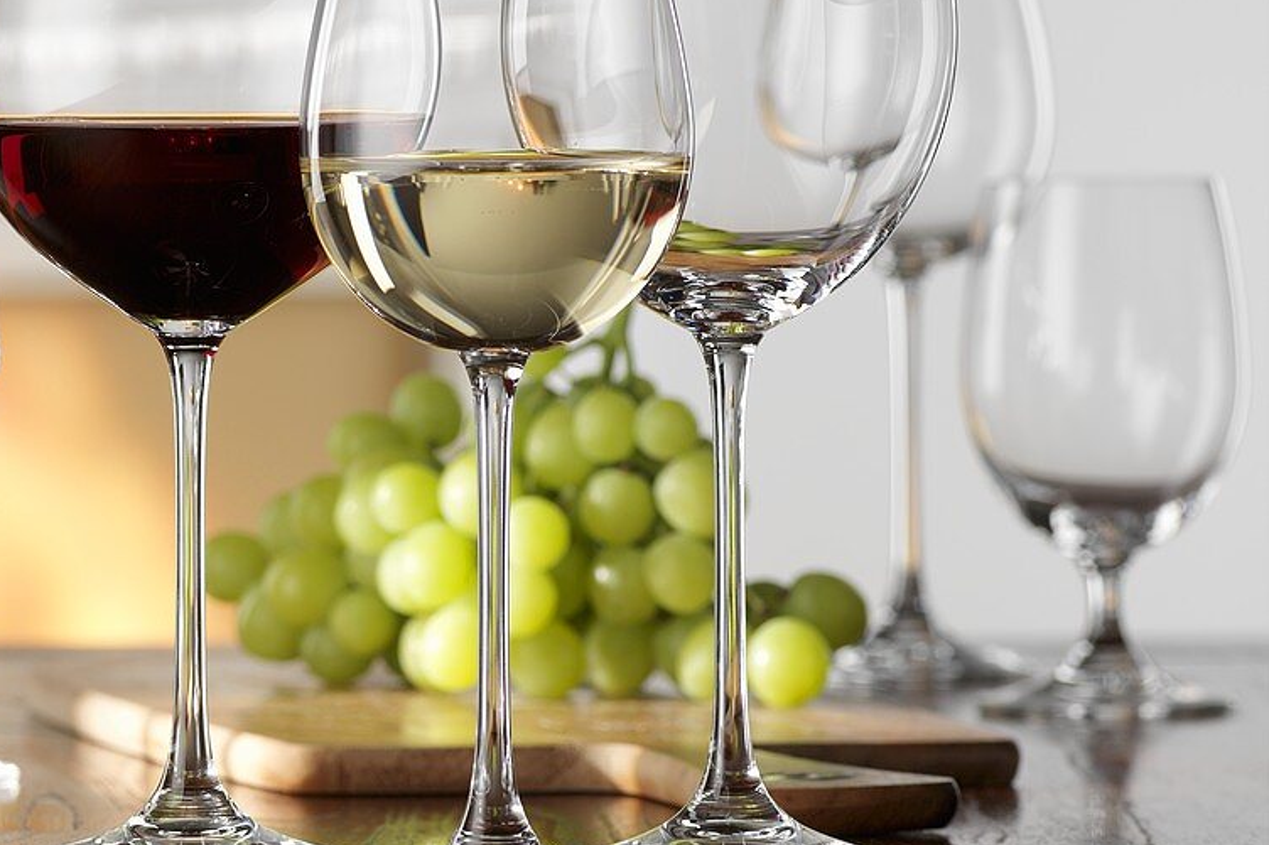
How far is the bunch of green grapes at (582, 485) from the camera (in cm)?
152.2
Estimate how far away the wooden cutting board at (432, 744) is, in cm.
138.9
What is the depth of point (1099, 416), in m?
1.61
